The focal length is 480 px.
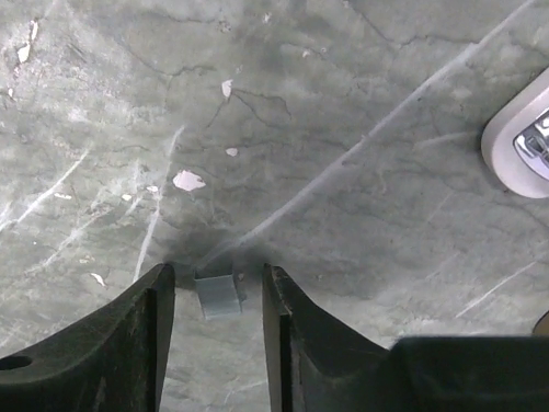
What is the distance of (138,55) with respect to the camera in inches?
4.48

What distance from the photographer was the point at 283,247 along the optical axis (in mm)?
148

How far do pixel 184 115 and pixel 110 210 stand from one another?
0.037 metres

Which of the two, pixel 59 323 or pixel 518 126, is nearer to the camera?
pixel 518 126

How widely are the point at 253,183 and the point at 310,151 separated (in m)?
0.018

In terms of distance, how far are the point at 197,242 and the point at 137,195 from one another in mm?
24

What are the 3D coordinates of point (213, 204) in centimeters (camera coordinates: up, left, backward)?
(0.0, 1.8, -13.8)

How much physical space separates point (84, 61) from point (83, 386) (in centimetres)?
7.9

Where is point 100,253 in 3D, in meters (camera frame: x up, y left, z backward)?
(-0.015, 0.054, -0.143)

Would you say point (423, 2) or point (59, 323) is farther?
point (59, 323)

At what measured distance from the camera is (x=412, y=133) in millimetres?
132

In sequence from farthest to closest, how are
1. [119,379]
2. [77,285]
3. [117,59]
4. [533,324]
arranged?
[533,324], [77,285], [117,59], [119,379]

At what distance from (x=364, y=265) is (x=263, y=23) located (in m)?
0.082

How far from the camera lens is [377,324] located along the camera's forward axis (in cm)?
17.1

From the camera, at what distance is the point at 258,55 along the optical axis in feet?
0.383

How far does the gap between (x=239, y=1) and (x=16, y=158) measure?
0.236 ft

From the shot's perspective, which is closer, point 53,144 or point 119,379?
point 119,379

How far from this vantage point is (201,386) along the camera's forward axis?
18.1cm

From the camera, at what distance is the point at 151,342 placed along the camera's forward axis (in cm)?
11.9

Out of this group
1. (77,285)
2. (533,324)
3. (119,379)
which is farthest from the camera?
(533,324)

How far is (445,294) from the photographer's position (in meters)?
0.165

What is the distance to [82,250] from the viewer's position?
5.59 inches

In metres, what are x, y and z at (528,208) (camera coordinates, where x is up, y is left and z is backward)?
(-0.001, -0.076, -0.150)
